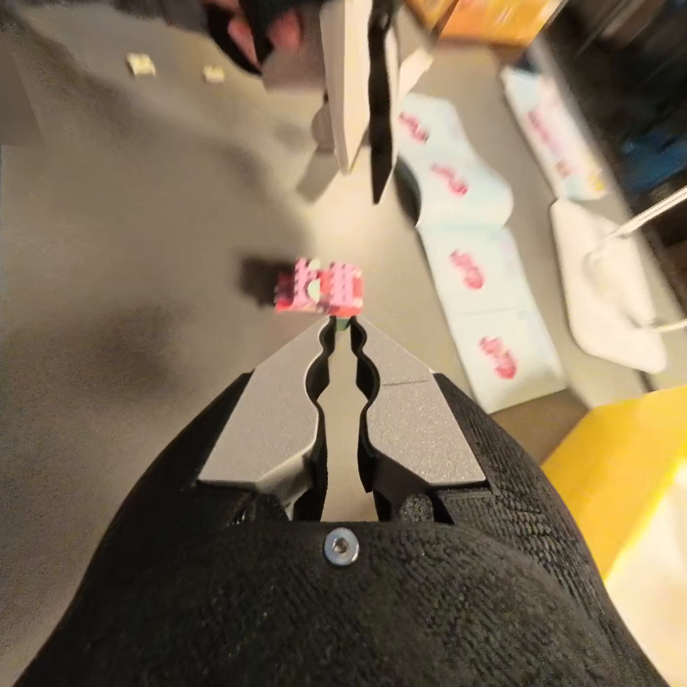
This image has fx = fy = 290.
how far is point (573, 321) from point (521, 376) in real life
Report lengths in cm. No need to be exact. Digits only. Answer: 12
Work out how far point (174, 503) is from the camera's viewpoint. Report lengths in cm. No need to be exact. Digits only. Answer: 6
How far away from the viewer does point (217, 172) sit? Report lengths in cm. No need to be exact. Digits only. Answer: 24
